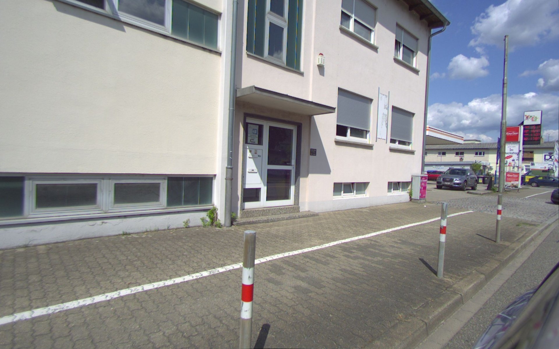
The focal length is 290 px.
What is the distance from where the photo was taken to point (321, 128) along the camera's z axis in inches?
318

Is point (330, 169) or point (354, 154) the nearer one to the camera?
point (330, 169)

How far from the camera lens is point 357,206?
934 cm

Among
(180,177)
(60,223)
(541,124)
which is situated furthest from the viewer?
(541,124)

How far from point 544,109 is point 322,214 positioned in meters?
31.8

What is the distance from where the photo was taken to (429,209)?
972 centimetres

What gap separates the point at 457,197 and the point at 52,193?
54.1 feet

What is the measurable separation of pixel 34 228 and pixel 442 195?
17543mm

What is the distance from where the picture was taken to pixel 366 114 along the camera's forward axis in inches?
379

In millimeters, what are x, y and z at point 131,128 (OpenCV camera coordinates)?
(-2451, -691, 4900)

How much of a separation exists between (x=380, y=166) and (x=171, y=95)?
7560mm

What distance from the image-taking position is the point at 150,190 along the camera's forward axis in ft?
17.6

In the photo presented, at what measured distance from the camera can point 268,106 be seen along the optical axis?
6872 mm

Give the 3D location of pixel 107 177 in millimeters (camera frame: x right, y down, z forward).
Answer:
(-2760, 99, 4735)

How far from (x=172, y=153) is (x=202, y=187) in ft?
3.22

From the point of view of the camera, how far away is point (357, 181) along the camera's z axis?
936 centimetres

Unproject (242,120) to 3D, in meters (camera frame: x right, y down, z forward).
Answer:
(-0.74, -1.07, 6.39)

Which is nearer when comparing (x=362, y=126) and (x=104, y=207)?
(x=104, y=207)

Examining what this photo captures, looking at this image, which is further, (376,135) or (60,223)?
(376,135)

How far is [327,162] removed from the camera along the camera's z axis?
27.3ft

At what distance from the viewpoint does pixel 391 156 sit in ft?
35.1

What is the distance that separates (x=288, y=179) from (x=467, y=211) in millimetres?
6487

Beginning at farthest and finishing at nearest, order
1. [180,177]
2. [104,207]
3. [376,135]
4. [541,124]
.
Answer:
1. [541,124]
2. [376,135]
3. [180,177]
4. [104,207]
